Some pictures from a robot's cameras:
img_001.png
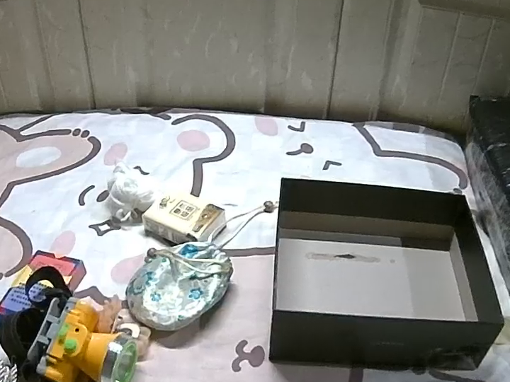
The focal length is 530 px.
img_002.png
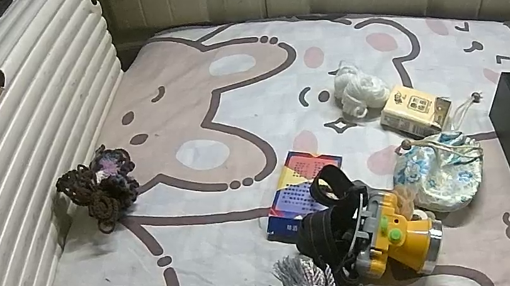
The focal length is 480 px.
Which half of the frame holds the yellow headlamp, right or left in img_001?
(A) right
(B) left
B
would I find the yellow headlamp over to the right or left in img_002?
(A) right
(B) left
A
